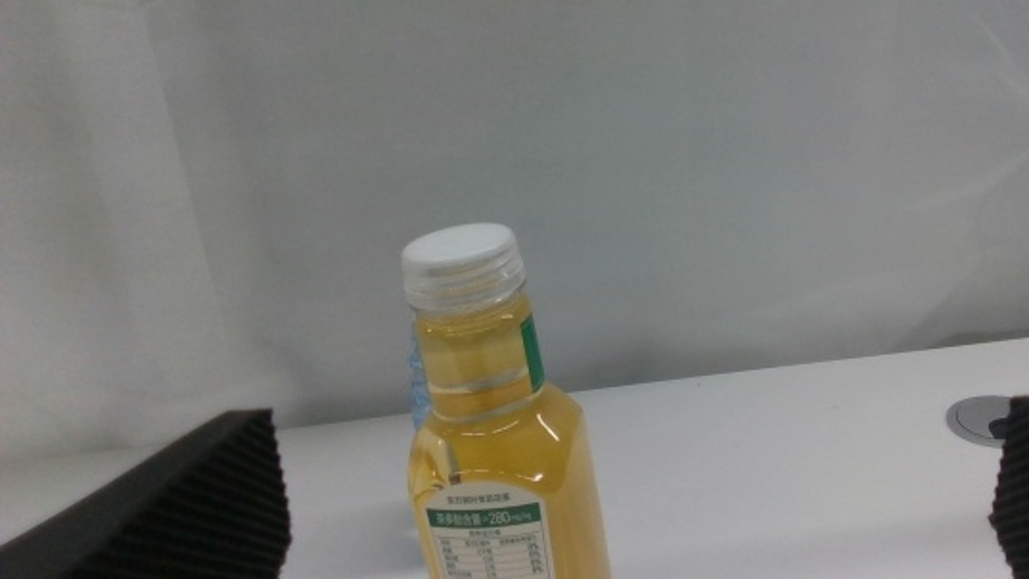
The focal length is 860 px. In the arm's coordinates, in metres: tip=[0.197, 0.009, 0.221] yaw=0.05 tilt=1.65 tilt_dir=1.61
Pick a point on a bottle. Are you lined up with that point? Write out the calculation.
Bottle: at (501, 455)
Going straight down, the gripper lands: below the image
Gap right in the image ≈ -0.052 m
Gap up in the image ≈ 0.152 m
Image right, in the arm's axes = (cos(yaw), sin(yaw)) = (cos(0.05), sin(0.05)) = (0.999, 0.050)
Image up, in the arm's axes = (-sin(yaw), cos(yaw)) = (-0.050, 0.999)
Move = gap right · image right + gap up · image up = -0.052 · (0.999, 0.050) + 0.152 · (-0.050, 0.999) = (-0.060, 0.149) m
New position = tip + move = (0.197, 0.009) + (-0.060, 0.149) = (0.137, 0.158) m
Length of the move = √((-0.060)² + 0.149²) = 0.161 m
Lined up (within 0.02 m)? 0.161 ≥ 0.02, so no
